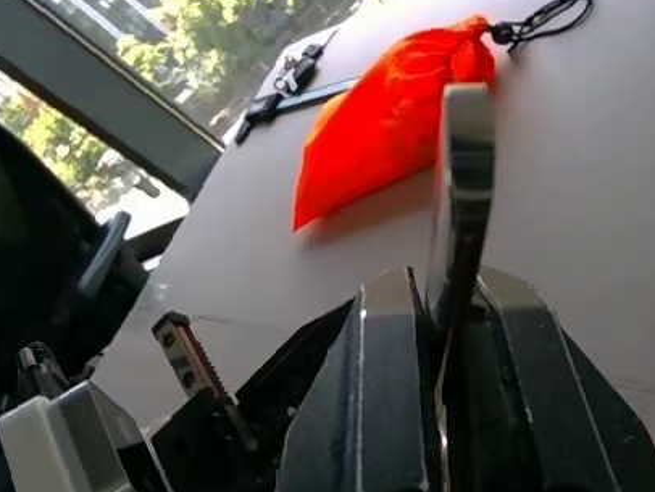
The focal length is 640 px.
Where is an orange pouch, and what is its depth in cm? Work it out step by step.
Location: (373, 133)
Edges: (294, 207), (481, 44)
Span in the image = sqrt((481 - 294)^2 + (207 - 44)^2) = 248 px
Physical span: about 19.4 cm
Depth = focal length * physical span / span in the image = 640 * 19.4 / 248 = 50.1 cm
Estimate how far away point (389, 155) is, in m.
0.472
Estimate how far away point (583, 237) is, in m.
0.340
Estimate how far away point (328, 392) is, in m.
0.069
